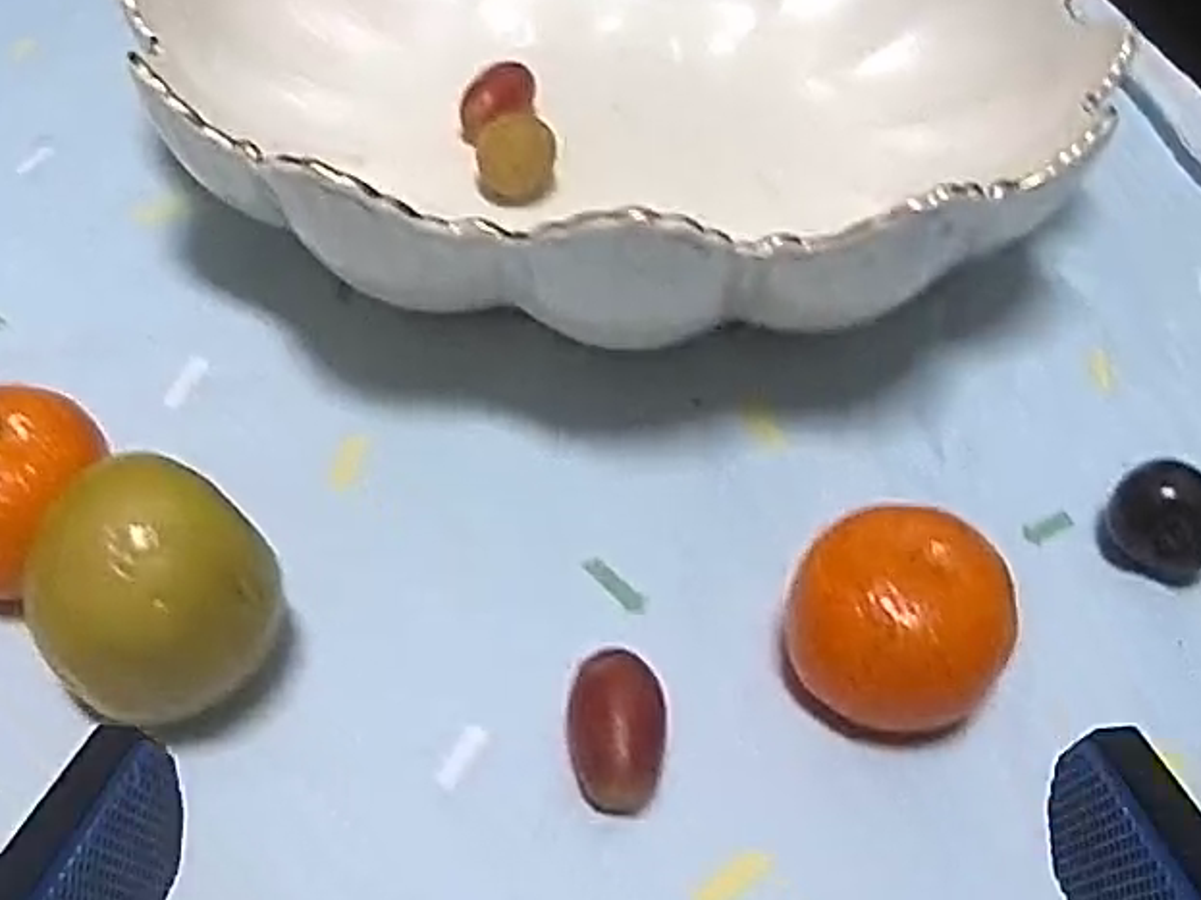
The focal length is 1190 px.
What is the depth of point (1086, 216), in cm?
34.6
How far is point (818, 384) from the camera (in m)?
0.289
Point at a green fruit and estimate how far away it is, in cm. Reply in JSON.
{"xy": [153, 582], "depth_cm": 18.7}
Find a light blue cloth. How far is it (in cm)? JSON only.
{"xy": [434, 417], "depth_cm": 27.2}
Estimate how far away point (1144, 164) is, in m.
0.372
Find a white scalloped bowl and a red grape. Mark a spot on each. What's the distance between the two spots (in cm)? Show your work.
White scalloped bowl: pixel (629, 66), depth ≈ 37.8 cm
Red grape: pixel (617, 729), depth ≈ 20.5 cm
Difference in the image plane ≈ 17.2 cm
Depth difference = 37.8 − 20.5 = 17.3 cm
Straight-line distance = √(difference in the image plane² + depth difference²) = √(17.2² + 17.3²) = 24.4 cm
